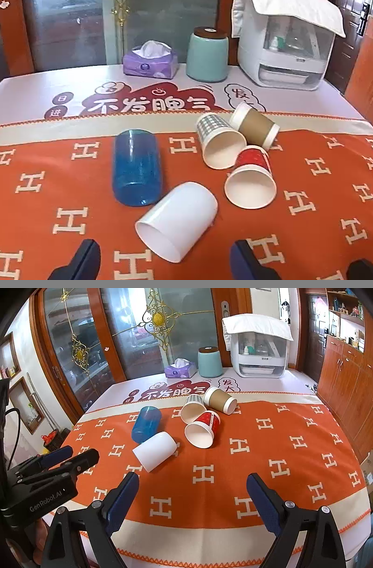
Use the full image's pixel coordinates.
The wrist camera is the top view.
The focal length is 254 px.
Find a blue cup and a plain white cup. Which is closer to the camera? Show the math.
Blue cup: at (135, 167), depth ≈ 34.1 cm
Plain white cup: at (178, 220), depth ≈ 28.7 cm
Depths: 28.7 < 34.1
Closer: plain white cup
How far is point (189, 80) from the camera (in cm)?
66.3
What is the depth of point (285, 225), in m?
0.35
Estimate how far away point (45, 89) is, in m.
0.63
